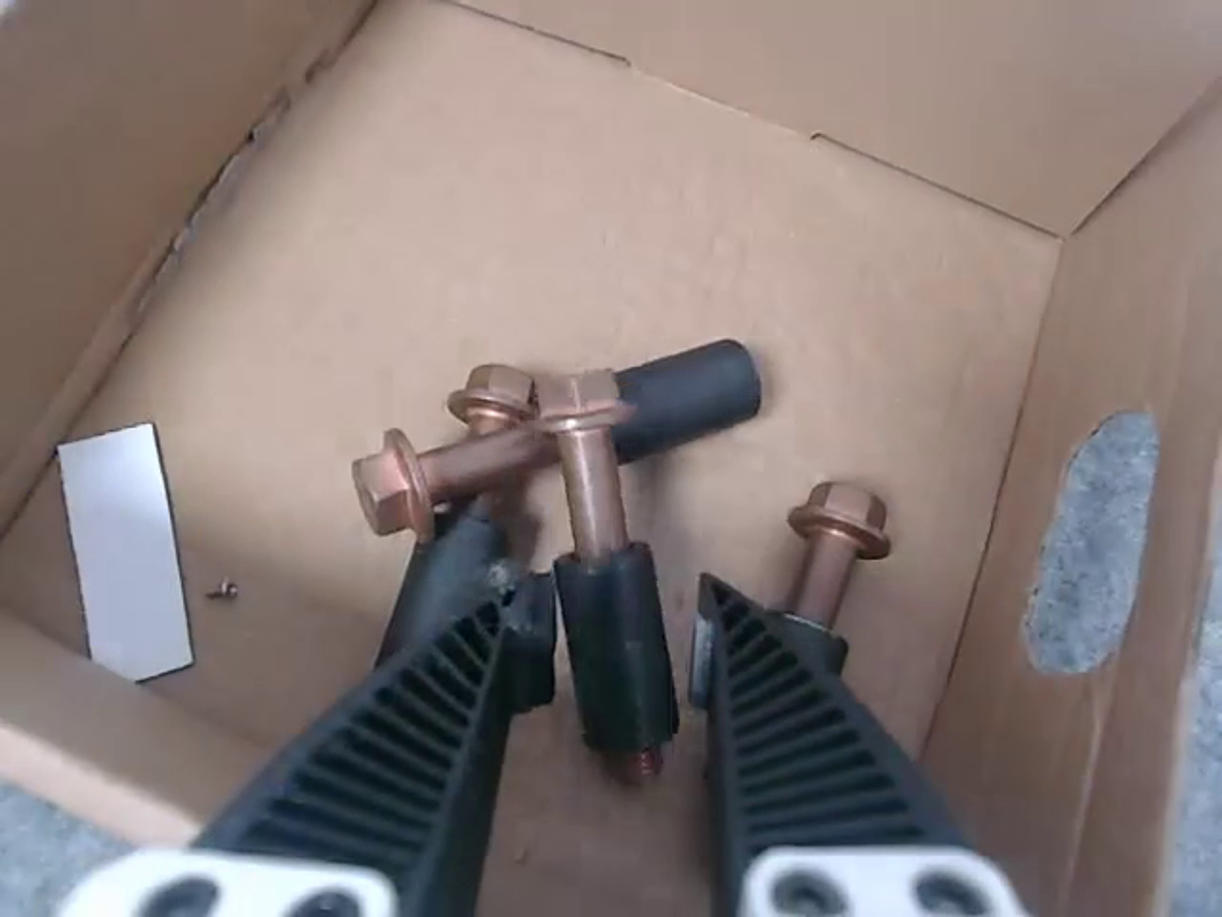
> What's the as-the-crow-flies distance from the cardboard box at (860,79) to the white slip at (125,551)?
18.4 cm.
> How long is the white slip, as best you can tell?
5.0 cm.
